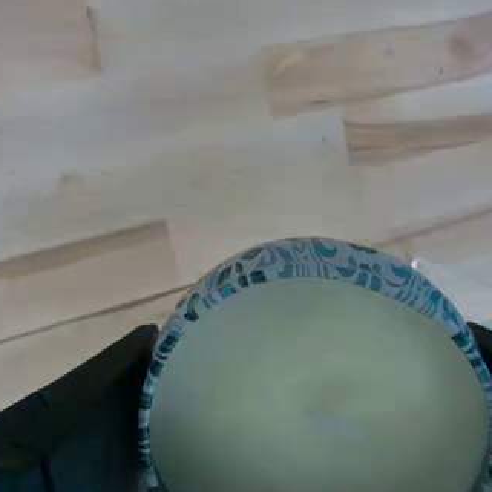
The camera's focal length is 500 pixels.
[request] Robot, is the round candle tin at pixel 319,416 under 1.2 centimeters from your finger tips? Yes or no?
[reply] no
